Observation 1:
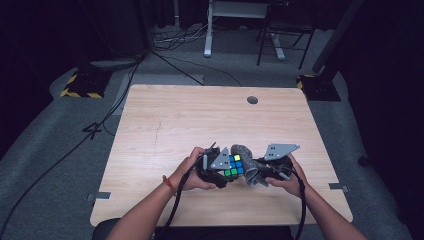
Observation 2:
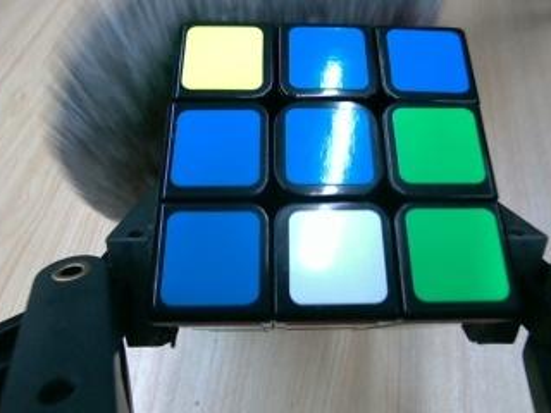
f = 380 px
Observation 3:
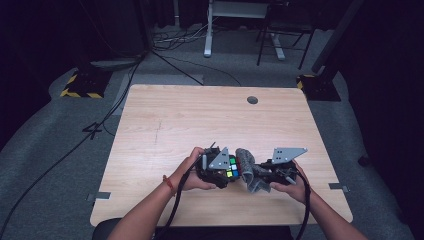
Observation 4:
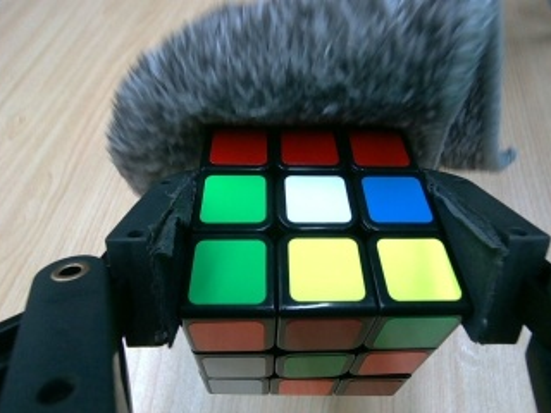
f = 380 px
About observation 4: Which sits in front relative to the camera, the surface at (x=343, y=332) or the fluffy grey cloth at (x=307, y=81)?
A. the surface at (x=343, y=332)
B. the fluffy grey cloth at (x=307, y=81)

A. the surface at (x=343, y=332)

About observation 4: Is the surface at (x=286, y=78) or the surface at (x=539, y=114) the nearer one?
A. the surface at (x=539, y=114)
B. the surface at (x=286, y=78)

B. the surface at (x=286, y=78)

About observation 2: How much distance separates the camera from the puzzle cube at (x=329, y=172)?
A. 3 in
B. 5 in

A. 3 in

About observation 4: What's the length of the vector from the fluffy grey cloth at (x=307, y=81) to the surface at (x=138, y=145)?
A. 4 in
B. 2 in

B. 2 in

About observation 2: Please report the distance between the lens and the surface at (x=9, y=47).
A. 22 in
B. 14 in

B. 14 in

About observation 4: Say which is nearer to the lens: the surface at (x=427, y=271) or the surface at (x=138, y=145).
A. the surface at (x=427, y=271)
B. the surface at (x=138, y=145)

A. the surface at (x=427, y=271)

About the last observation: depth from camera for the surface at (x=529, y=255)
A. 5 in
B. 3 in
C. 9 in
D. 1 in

B. 3 in

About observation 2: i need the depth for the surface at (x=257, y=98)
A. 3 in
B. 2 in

A. 3 in

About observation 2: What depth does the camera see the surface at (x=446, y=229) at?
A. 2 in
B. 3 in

B. 3 in

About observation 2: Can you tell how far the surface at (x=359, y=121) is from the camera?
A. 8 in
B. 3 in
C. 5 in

B. 3 in

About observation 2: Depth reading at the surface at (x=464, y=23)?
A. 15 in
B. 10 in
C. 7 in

B. 10 in

